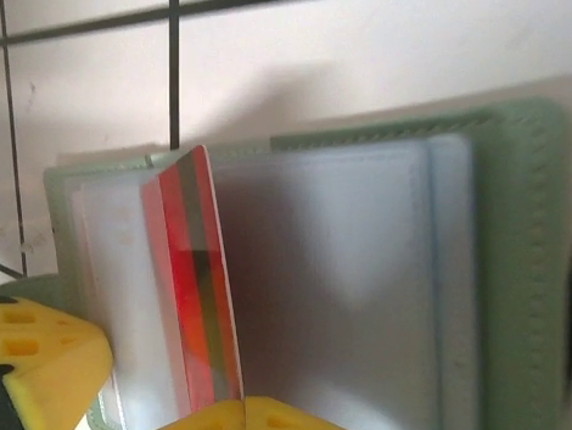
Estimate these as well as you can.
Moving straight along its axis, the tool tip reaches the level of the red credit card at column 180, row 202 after 2 in.
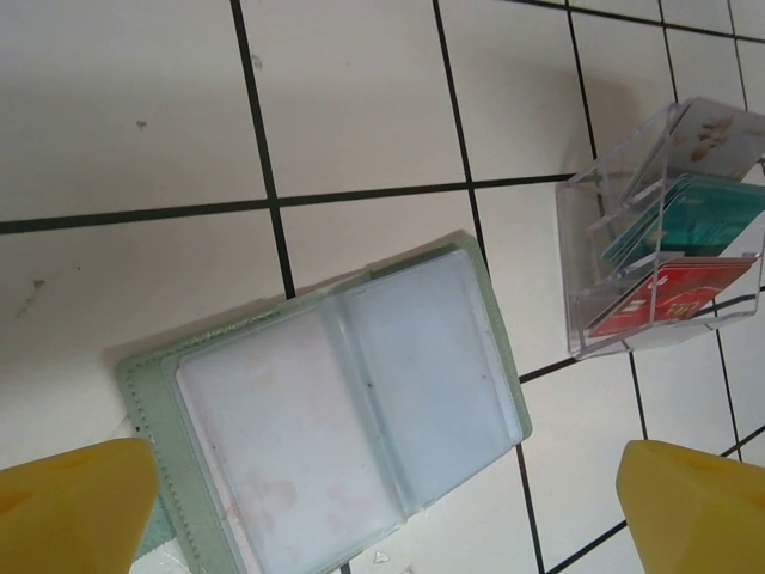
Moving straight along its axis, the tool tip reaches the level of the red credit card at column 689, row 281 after 6 in.
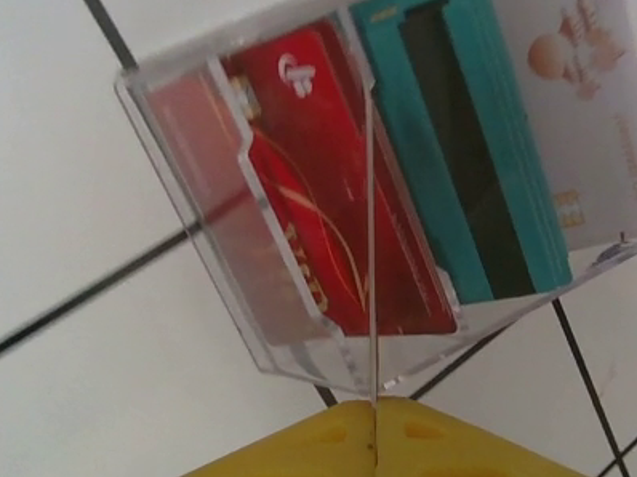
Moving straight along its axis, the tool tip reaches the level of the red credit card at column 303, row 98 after 3 in.
